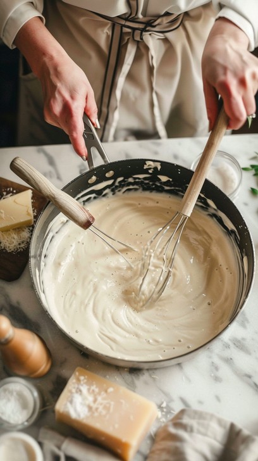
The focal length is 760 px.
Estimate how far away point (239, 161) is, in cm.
105.2
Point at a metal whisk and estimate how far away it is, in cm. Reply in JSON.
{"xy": [175, 227], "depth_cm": 100.9}
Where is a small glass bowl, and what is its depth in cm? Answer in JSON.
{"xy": [224, 173], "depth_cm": 101.4}
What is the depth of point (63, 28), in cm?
105.3
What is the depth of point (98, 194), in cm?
101.0
